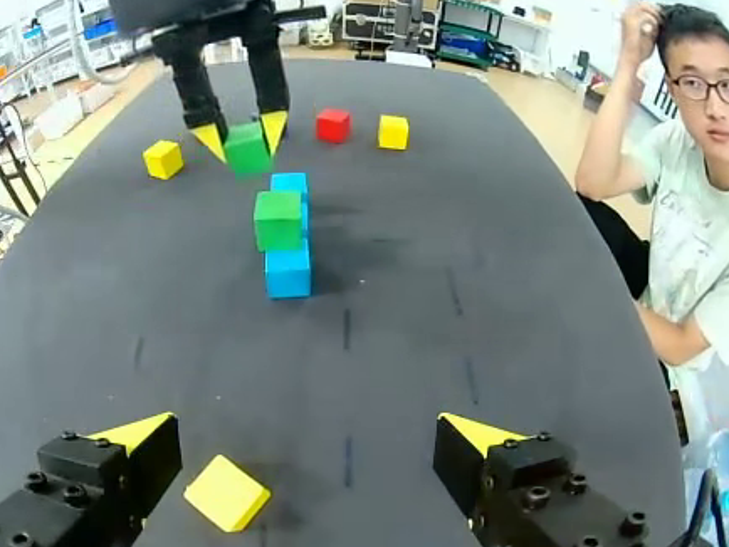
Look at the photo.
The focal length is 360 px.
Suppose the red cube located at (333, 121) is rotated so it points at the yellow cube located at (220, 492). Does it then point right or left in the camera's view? Left.
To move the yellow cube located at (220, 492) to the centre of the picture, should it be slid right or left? Right.
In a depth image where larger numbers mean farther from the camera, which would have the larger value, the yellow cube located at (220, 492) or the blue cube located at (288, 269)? The blue cube.
